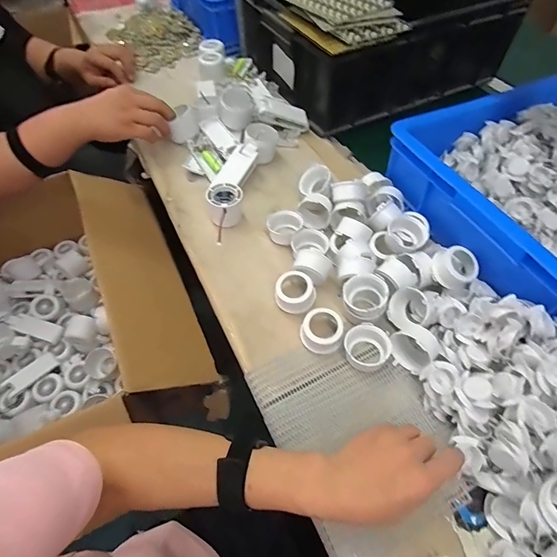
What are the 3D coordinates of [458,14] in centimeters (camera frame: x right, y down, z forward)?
(32.1, -46.9, 65.5)

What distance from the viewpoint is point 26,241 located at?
35.81 inches

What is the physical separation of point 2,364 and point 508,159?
3.196 ft

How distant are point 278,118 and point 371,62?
7.30 inches

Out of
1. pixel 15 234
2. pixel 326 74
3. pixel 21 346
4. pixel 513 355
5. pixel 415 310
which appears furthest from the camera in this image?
pixel 15 234

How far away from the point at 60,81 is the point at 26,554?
101.5 cm

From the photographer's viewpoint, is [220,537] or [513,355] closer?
[513,355]

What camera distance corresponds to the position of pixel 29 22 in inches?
46.09

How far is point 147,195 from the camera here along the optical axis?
2.957 feet

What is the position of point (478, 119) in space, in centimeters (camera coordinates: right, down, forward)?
(31.4, -24.9, 57.8)

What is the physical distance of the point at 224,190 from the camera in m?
0.56

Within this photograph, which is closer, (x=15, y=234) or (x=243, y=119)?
(x=243, y=119)

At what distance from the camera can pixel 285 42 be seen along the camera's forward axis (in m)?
0.68

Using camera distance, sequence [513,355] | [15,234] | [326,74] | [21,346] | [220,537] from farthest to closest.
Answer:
[15,234] → [21,346] → [326,74] → [220,537] → [513,355]

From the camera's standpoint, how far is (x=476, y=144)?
56.7 centimetres

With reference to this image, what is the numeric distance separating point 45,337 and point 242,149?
1.825ft

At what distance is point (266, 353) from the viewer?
45.8 cm

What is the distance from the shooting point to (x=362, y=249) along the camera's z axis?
1.597 ft

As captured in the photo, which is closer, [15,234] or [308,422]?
[308,422]

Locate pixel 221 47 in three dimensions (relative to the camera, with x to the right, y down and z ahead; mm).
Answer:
(-129, -520, 828)

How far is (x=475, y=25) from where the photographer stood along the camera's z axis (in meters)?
0.67

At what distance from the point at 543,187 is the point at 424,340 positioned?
302mm

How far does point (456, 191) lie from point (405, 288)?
0.14 m
